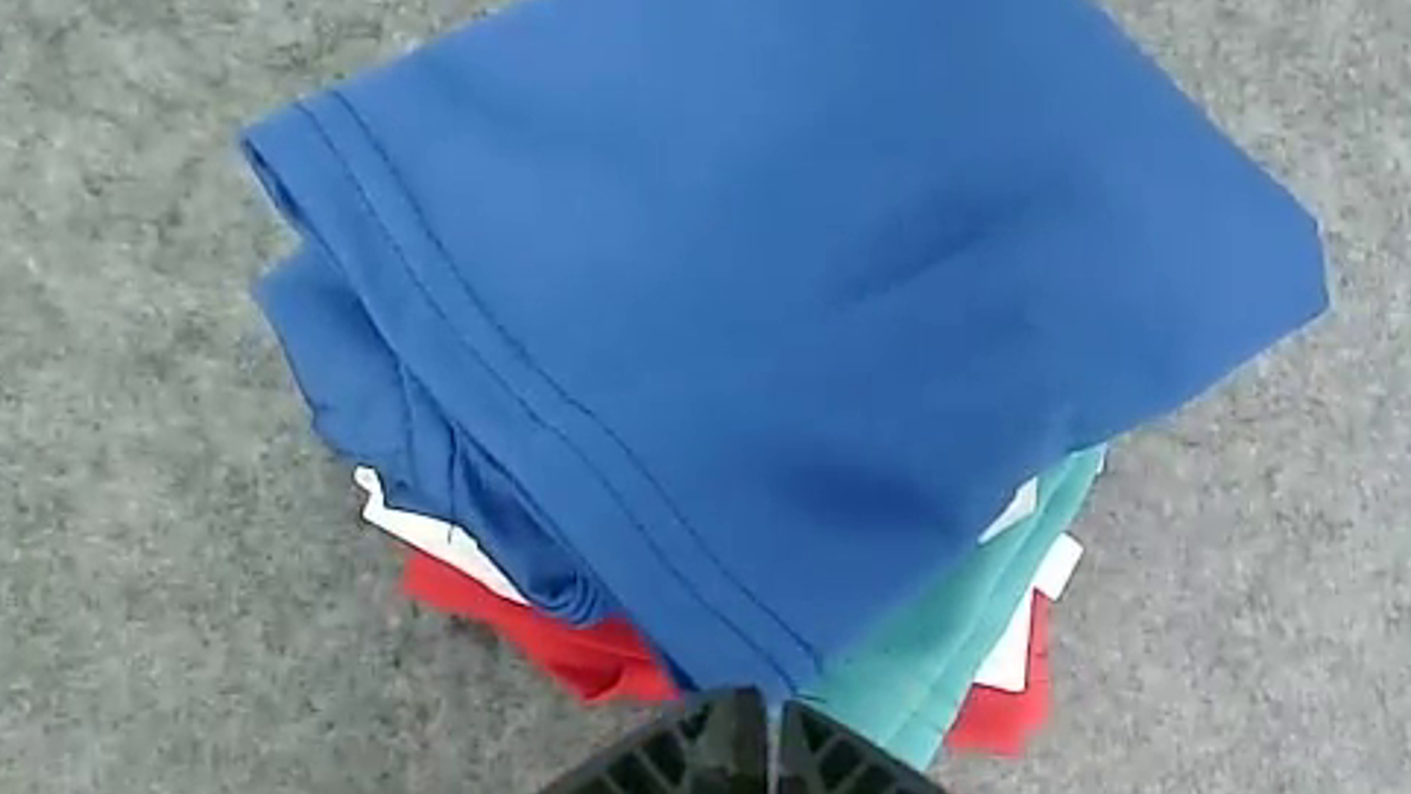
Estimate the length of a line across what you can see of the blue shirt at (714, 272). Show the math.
Actual span ~ 17.1 cm
Edges: (397, 503), (1089, 0)
Span in pixels = sqrt((1089 - 397)**2 + (503 - 0)**2) = 855 px
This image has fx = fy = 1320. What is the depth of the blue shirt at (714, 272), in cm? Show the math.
Depth = focal length * actual span / span in pixels = 1320 * 17.1 / 855 = 26.4 cm
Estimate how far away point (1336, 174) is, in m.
0.38
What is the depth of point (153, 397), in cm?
28.1
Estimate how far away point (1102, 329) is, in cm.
24.9
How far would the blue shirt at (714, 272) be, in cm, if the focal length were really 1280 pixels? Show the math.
Depth = focal length * actual span / span in pixels = 1280 * 17.1 / 855 = 25.6 cm
